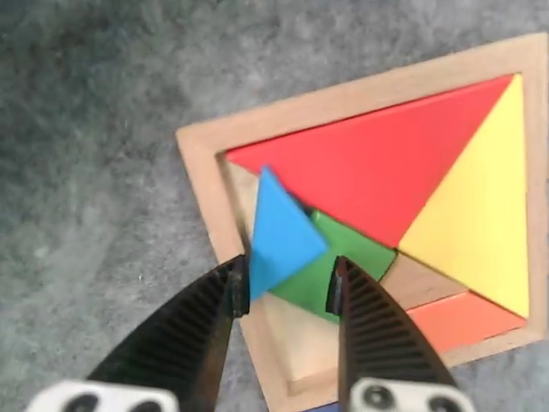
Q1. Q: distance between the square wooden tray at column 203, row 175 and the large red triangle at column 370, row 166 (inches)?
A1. Close to 2.2 in.

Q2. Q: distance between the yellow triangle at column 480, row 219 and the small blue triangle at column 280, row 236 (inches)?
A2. Close to 3.1 in.

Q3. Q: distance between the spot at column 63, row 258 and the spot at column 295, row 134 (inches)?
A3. Close to 3.7 in.

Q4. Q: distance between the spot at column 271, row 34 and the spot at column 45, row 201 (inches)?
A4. Close to 3.7 in.

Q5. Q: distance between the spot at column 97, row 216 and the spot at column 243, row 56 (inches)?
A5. Close to 2.9 in.

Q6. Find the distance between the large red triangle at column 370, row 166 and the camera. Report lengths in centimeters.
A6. 13.5 cm or so.

